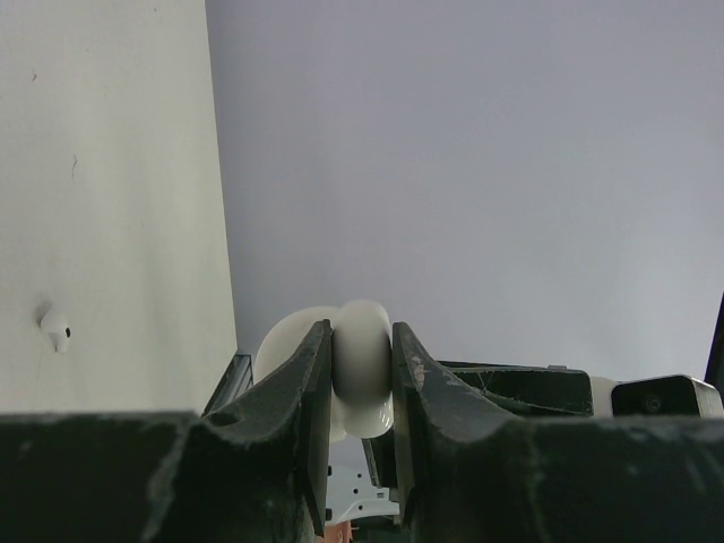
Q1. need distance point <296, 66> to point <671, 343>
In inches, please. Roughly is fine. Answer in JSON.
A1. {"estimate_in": 33}

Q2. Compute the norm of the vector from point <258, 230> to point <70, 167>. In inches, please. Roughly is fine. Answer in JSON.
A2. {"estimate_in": 17}

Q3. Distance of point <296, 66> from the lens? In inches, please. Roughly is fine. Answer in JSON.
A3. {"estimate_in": 27}

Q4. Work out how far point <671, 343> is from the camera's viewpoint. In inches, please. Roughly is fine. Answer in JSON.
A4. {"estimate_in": 32}

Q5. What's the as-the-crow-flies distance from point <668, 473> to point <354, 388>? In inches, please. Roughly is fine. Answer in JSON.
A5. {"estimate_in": 4}

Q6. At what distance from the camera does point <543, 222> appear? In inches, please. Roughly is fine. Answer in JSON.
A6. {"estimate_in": 30}

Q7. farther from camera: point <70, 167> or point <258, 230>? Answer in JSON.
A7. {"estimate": "point <258, 230>"}

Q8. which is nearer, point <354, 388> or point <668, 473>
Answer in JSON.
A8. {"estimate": "point <668, 473>"}

